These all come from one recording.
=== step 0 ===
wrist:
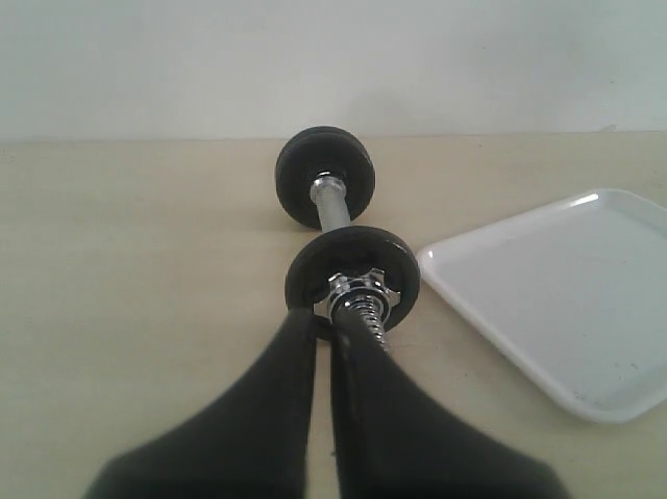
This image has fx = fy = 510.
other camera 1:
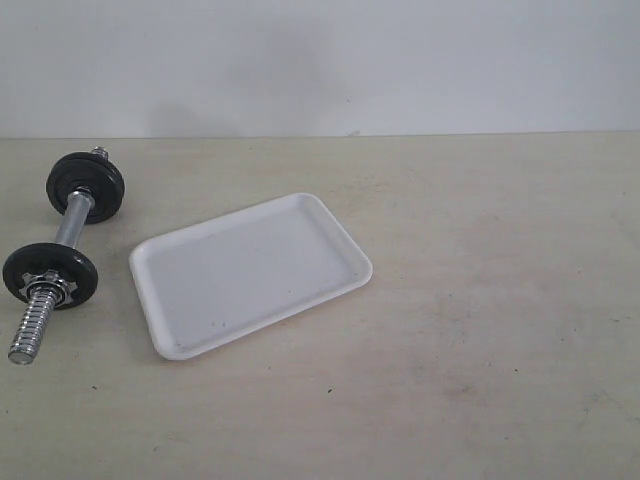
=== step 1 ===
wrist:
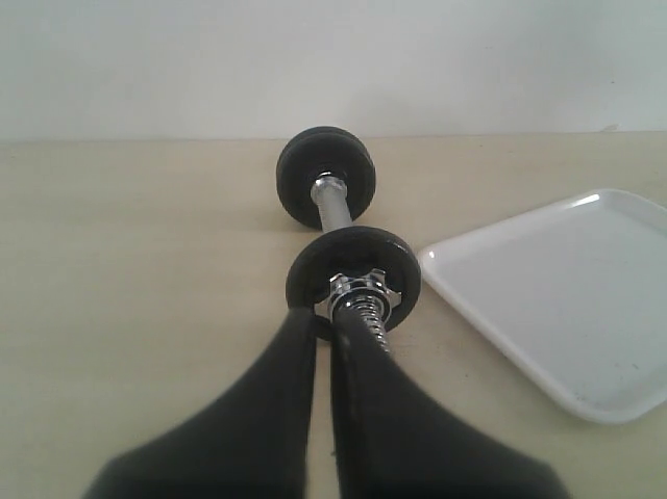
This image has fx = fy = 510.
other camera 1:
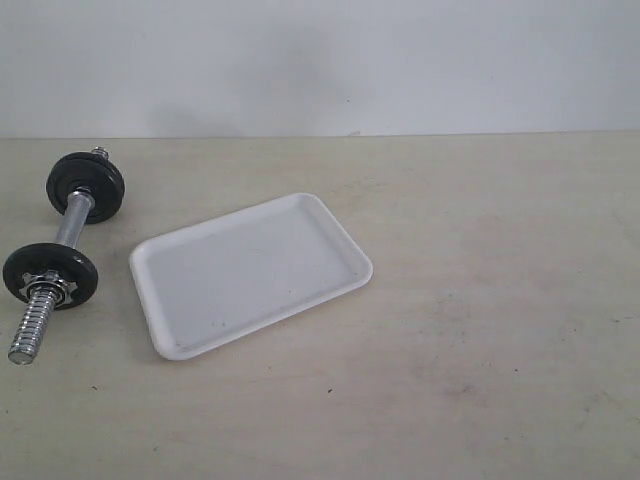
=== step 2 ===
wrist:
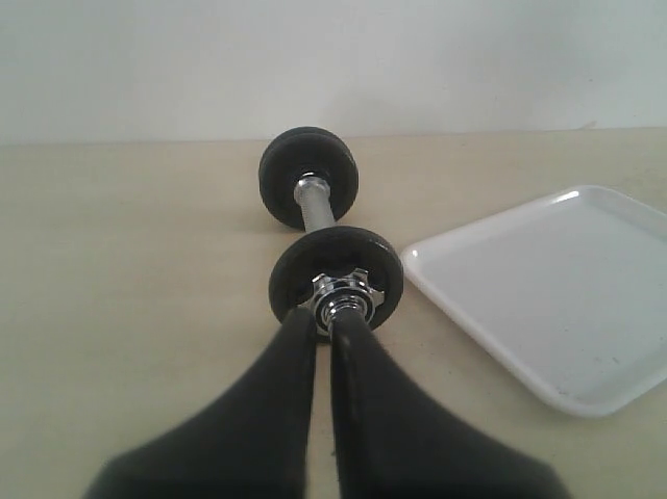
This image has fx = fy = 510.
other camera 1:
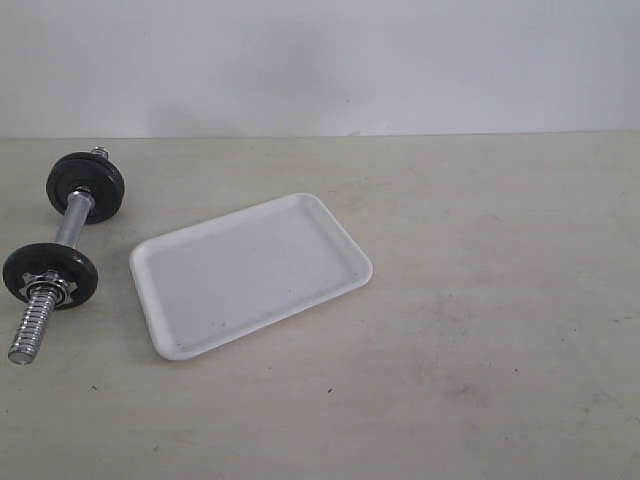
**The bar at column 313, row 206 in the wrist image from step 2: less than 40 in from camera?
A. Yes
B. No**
A.

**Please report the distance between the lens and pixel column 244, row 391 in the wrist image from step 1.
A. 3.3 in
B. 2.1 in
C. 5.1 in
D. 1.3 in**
A.

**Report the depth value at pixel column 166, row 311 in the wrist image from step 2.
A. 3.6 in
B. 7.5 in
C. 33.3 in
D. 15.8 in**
D.

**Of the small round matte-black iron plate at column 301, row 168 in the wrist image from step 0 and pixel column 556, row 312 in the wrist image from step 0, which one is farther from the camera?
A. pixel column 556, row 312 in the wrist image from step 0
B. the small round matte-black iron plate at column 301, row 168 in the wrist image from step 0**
B.

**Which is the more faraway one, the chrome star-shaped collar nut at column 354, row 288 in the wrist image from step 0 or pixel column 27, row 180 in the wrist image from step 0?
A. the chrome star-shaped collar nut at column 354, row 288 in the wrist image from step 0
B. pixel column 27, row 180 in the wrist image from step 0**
B.

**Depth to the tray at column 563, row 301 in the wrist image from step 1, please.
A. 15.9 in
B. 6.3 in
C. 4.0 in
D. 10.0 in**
A.

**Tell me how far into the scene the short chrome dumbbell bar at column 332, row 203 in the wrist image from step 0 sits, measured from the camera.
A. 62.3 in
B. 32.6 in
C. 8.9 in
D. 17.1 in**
D.

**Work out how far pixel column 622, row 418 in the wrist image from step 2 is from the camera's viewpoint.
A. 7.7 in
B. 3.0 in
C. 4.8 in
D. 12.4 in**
D.

